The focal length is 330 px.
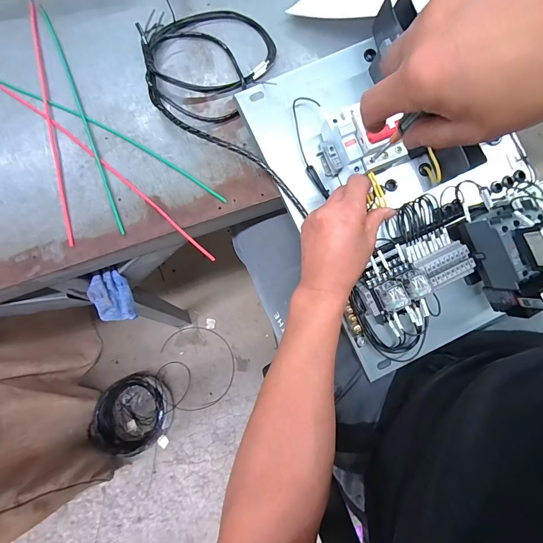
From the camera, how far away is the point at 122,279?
502 mm

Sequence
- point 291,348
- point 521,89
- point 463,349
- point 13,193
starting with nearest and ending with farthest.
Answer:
1. point 521,89
2. point 291,348
3. point 463,349
4. point 13,193

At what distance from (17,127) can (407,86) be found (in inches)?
21.21

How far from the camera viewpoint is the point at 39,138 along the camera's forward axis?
47.2cm

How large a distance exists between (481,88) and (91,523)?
116.7cm

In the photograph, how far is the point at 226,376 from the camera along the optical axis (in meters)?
0.973

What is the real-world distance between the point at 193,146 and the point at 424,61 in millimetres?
344

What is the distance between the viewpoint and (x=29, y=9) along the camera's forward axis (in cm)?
54.5

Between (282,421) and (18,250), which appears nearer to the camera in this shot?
(282,421)

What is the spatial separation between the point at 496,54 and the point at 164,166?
389 mm

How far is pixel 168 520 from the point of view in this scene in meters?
0.878

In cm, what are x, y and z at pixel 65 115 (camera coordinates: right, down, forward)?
(-29.7, -22.5, 48.0)

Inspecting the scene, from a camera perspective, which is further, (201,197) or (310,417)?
(201,197)

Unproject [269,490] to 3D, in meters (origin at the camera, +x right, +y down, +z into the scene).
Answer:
(-0.002, 0.178, 0.276)

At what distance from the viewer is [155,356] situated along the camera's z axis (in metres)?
0.975

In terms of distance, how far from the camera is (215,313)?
103.4 cm

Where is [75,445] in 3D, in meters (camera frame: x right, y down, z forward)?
(-0.493, 0.437, 0.862)

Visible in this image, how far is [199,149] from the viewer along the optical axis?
0.456 m

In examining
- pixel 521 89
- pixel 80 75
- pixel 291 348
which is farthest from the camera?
pixel 80 75

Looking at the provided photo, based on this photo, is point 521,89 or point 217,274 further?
point 217,274

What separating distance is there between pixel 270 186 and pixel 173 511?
35.24 inches

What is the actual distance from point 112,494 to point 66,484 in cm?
20.5

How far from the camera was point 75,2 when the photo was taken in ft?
1.796
